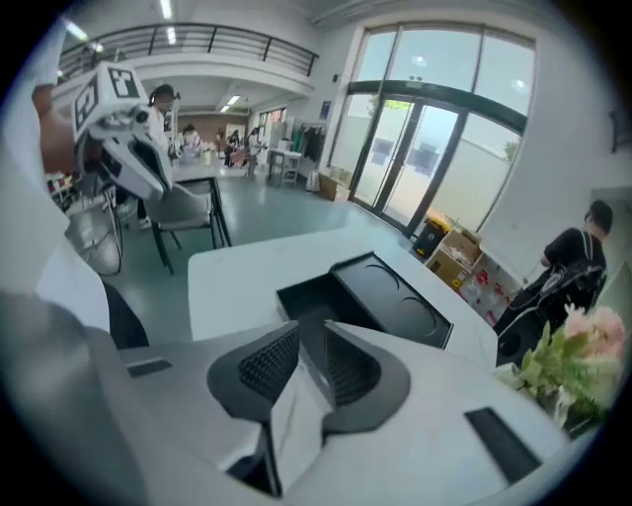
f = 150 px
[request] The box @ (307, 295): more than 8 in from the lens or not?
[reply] Yes.
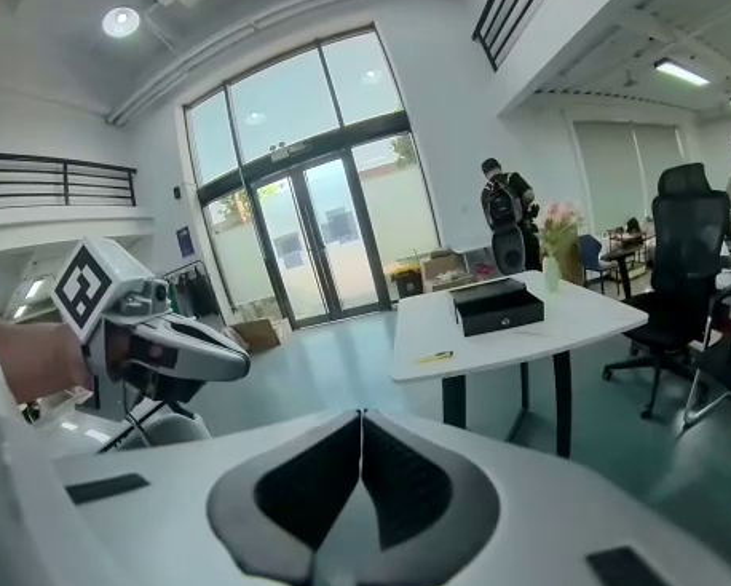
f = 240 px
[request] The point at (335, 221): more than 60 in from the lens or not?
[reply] Yes.
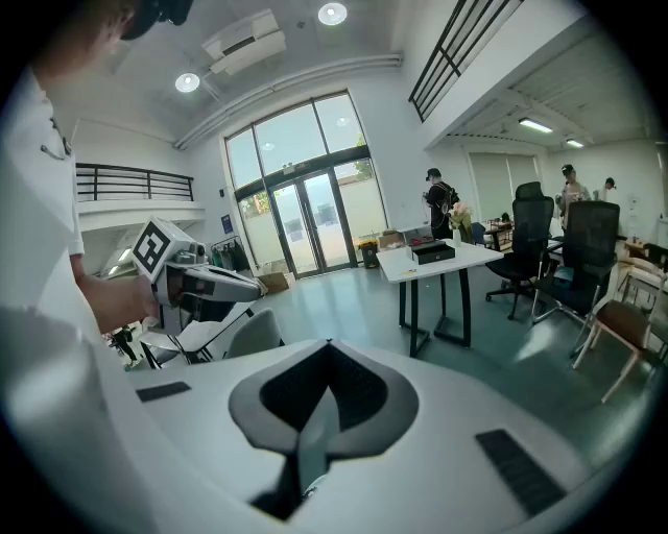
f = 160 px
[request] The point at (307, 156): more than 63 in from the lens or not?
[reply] Yes.
